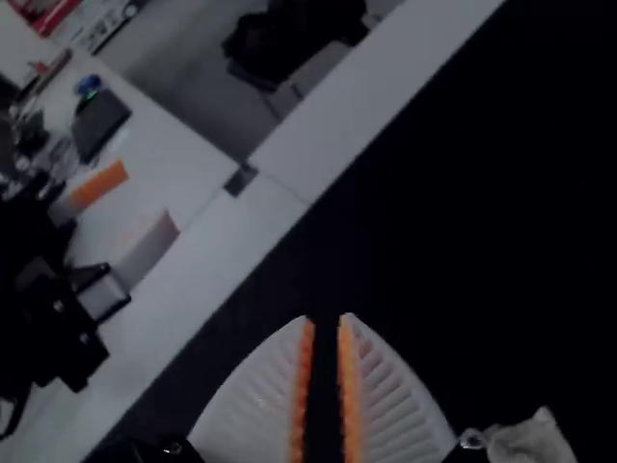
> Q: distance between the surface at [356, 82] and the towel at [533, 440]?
52.1 centimetres
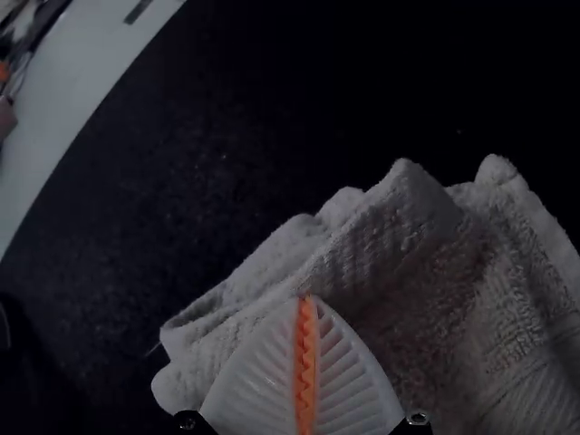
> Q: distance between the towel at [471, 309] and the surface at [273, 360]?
5.7 centimetres
